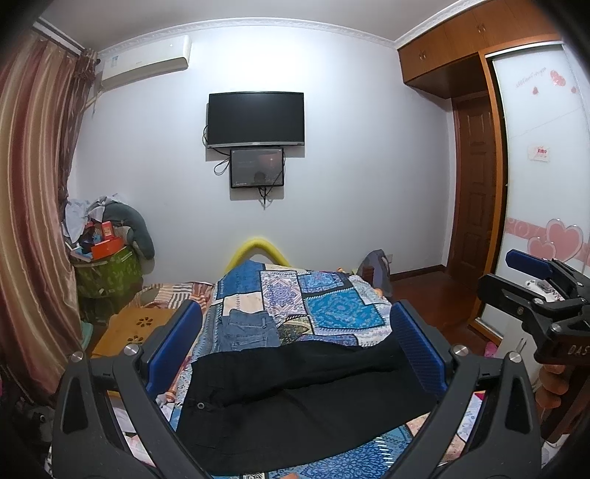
(1) camera distance: pixel (466,295) less than the wall-mounted television at (256,118)? Return a boolean.
Solution: False
(2) What's the 3D distance the wall-mounted television at (256,118) to the black pants at (295,390)?
Solution: 1.65 meters
(3) How far back from the lens is the black pants at (295,390)?
Solution: 0.40 meters
(4) In this picture, how far from the camera is pixel (361,233)?
Solution: 1.99 meters
(5) how far away is the patchwork bedspread at (332,306) from the camera in this shot
Solution: 0.85 meters
(6) Pixel (491,253) vs pixel (273,217), which is nearer the lens?
Solution: Pixel (491,253)
(7) What's the distance to pixel (406,286) from the camera position?
Solution: 2.07 meters
